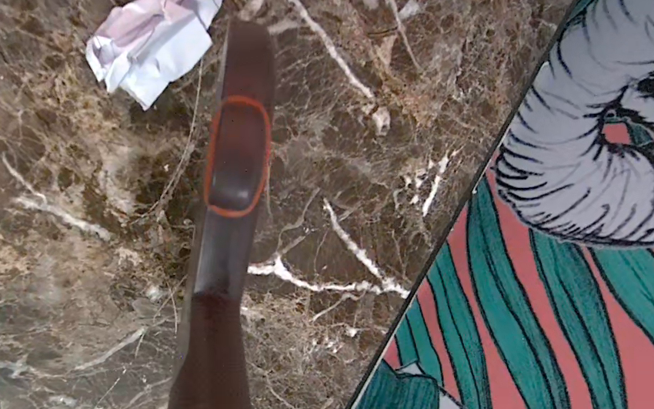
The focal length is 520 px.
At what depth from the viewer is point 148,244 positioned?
10.04 inches

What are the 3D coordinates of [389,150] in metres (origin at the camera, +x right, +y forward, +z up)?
(0.034, 0.346, 0.028)

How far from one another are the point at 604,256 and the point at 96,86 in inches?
13.90

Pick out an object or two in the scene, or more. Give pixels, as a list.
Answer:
- dark brown brush handle (216, 365)

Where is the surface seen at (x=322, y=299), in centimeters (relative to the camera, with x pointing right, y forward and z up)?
(-0.5, 34.4, -6.0)

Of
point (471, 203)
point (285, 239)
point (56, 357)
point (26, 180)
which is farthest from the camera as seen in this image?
point (471, 203)

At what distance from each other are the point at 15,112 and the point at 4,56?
20 millimetres

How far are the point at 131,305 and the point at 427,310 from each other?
0.937 ft

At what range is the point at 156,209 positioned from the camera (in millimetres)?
254

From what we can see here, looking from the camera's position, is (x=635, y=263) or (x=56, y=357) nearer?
(x=56, y=357)

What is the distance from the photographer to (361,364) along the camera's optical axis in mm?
387

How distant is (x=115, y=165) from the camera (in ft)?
0.770

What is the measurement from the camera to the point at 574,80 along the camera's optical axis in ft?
1.576

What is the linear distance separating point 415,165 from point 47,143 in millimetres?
232

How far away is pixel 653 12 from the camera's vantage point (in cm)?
46.6

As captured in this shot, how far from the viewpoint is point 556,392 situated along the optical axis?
0.387 metres

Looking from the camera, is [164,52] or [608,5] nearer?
[164,52]

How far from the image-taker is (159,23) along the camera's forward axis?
0.220m
